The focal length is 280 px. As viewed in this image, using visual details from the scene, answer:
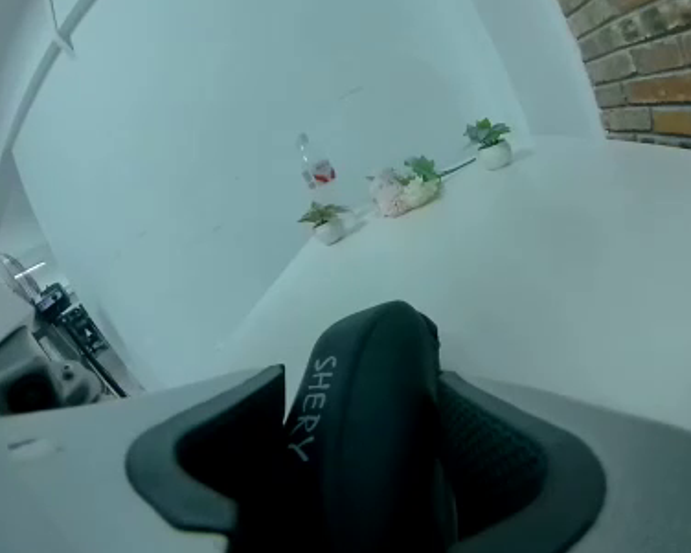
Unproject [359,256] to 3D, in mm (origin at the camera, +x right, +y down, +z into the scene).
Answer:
(20, -29, 401)

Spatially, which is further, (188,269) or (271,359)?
(188,269)

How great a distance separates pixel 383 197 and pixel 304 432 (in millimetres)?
438

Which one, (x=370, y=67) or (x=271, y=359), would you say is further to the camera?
(x=370, y=67)

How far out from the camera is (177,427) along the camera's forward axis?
68mm

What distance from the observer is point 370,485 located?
0.090 m

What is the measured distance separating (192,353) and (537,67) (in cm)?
165.7

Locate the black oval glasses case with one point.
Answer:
[355, 386]

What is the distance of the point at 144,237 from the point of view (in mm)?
1026

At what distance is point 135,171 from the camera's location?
91.1 centimetres

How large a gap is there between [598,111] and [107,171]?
1683 mm

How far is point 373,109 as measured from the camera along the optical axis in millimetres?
686

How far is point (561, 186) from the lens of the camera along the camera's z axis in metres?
0.255

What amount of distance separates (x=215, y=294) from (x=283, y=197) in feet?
1.662

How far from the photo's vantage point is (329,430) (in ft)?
0.340

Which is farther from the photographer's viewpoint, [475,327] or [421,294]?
[421,294]

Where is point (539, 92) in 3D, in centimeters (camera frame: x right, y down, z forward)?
(44.5, -41.3, 47.3)

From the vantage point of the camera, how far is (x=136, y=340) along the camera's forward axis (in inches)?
51.79
